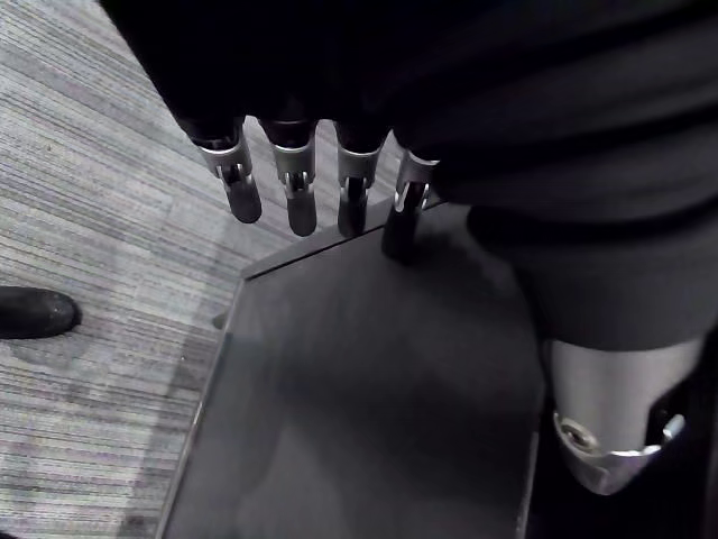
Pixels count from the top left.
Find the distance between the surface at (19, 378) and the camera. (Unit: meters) Its depth is about 0.442 meters.
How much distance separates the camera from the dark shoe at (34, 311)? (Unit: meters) It's roughly 0.437 meters from the lens.
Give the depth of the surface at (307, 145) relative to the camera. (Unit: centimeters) 11.7 centimeters.
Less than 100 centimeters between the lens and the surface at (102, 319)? Yes.
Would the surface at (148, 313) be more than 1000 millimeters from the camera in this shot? No.
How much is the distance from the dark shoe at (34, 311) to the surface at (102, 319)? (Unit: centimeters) Just about 7.5 centimeters.
